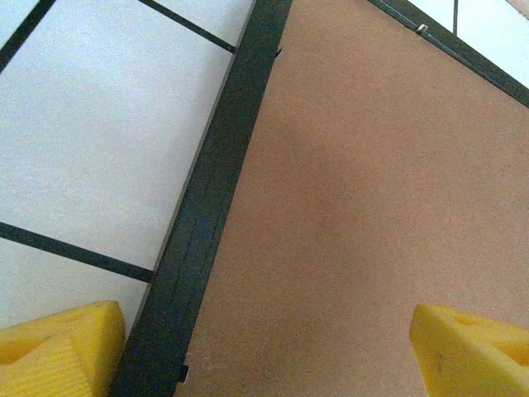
How big is the gap between the gripper tips and the plain brown fibreboard backing board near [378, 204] (metres)?
~0.083 m.
